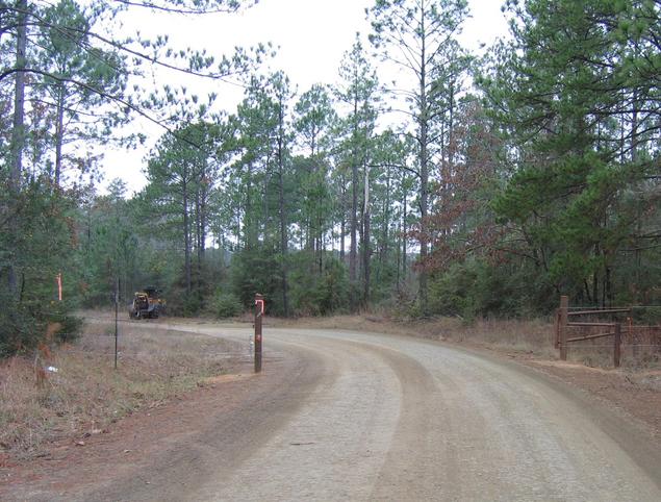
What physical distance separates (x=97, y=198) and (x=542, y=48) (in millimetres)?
25424

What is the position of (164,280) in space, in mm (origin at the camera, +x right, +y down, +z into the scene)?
(-14049, 2518, 49312)

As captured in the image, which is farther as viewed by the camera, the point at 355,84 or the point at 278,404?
the point at 355,84

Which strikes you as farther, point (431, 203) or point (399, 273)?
point (399, 273)

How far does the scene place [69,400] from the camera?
333 inches

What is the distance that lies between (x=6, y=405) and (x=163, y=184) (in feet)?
129

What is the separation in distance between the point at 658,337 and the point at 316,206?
27.5m

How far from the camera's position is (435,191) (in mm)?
30859

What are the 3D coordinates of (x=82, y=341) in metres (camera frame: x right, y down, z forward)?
(-7.98, 2.90, 18.72)

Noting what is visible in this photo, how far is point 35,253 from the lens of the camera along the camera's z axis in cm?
1321

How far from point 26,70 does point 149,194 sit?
117ft

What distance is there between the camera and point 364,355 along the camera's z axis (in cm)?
1501

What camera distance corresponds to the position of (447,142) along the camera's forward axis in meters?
35.7

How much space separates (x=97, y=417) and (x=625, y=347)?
13260mm

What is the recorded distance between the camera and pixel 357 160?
33.8m

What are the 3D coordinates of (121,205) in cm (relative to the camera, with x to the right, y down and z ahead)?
(-2171, -470, 6028)

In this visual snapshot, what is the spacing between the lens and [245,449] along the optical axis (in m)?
6.19

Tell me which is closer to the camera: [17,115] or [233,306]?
[17,115]

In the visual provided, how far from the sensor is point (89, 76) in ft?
40.7

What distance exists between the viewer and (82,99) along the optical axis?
17.5 meters

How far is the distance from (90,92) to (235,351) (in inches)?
332

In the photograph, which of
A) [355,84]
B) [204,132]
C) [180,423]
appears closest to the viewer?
[180,423]

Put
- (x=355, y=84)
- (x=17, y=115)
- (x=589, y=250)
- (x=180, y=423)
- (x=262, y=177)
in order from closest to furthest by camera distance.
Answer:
(x=180, y=423), (x=17, y=115), (x=589, y=250), (x=355, y=84), (x=262, y=177)
